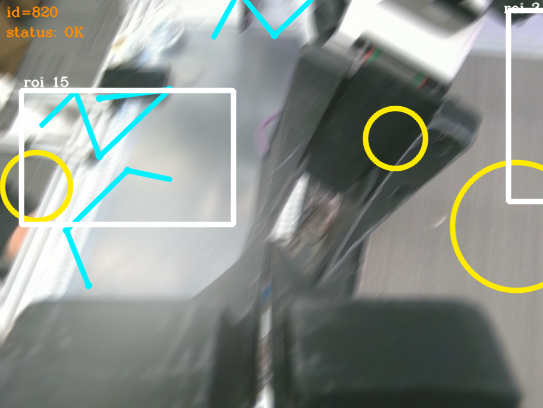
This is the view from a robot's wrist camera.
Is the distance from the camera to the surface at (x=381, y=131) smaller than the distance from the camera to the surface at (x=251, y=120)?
yes
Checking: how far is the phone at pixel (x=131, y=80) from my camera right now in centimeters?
around 66.4 centimetres
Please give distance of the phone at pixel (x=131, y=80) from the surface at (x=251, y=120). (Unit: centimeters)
around 27.1 centimetres
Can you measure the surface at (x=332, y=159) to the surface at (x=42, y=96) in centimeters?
around 73.6 centimetres
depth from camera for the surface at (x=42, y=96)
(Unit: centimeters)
around 68.7 centimetres
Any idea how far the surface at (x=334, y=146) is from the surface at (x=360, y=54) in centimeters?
around 5.4 centimetres
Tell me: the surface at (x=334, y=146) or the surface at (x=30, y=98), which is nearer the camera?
the surface at (x=334, y=146)
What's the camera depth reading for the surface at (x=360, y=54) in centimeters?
around 15.3 centimetres
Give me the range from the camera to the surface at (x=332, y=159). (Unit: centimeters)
around 20.1 centimetres
